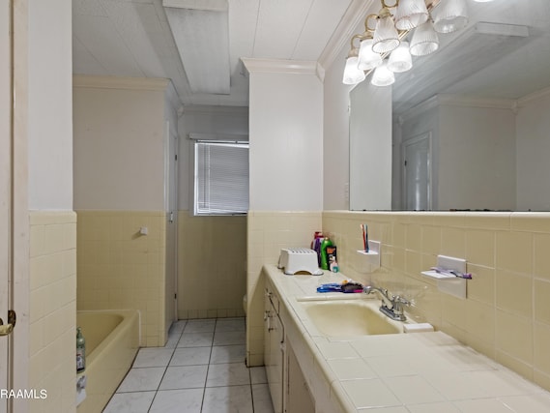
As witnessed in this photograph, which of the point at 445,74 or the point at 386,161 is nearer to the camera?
the point at 445,74

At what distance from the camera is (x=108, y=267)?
2560mm

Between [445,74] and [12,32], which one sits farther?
[445,74]

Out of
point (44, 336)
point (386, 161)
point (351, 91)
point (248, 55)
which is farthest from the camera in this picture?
point (248, 55)

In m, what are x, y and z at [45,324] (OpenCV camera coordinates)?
(-0.79, 0.40, 0.96)

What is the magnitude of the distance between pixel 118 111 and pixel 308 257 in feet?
7.04

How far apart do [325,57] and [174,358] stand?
275 centimetres

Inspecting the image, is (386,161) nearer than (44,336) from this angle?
No

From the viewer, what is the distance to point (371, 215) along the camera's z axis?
148 cm

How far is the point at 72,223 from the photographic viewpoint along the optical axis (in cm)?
113

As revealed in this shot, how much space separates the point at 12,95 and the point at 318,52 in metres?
1.95

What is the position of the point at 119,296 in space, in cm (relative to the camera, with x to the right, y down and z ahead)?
(-142, 82, 257)

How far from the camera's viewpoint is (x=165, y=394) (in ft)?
6.33

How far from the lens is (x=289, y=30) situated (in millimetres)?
1882

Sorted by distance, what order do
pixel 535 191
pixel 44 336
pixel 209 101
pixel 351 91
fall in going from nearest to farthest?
pixel 535 191
pixel 44 336
pixel 351 91
pixel 209 101

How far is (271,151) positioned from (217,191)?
49.8 inches

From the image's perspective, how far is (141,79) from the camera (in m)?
2.56

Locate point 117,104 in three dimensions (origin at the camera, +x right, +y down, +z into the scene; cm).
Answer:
(-144, -92, 256)

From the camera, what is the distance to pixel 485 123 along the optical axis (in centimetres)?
87

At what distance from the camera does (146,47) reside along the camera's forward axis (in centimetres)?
209

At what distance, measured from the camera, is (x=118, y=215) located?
8.42ft

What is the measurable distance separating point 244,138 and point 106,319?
2305 millimetres

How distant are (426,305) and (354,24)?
162cm
